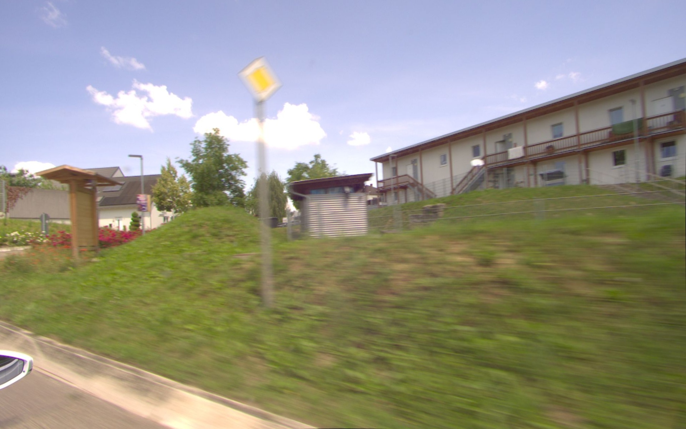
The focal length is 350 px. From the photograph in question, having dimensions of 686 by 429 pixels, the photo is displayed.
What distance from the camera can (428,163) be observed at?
37615 millimetres

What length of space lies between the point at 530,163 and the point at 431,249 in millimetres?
27840

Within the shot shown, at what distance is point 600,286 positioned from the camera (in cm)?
307

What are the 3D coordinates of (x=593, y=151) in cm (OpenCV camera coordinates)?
(1798, -482, 2526)

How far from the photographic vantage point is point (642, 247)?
130 inches

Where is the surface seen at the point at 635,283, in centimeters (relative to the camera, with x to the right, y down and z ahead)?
(242, 50, 291)

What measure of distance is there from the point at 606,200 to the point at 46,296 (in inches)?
828

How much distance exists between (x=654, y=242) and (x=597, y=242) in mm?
450

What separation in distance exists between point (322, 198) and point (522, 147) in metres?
22.1

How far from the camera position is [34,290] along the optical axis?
6.24 meters

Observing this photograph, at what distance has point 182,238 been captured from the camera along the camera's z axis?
8.32 m

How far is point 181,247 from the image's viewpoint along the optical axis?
7.62 meters

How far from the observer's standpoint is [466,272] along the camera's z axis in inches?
145

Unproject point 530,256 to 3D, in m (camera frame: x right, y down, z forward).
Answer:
(1.86, 0.34, 3.48)

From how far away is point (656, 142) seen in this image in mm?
22632

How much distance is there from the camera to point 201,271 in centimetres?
624

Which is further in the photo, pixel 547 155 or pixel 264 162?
pixel 547 155

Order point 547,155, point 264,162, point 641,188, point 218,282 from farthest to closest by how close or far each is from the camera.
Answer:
point 547,155
point 641,188
point 218,282
point 264,162

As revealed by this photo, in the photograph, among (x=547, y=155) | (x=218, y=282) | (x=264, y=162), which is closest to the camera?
(x=264, y=162)

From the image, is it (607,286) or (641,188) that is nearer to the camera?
(607,286)

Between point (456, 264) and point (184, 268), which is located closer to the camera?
point (456, 264)

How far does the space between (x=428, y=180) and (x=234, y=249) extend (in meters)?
32.4

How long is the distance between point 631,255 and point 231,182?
25902mm
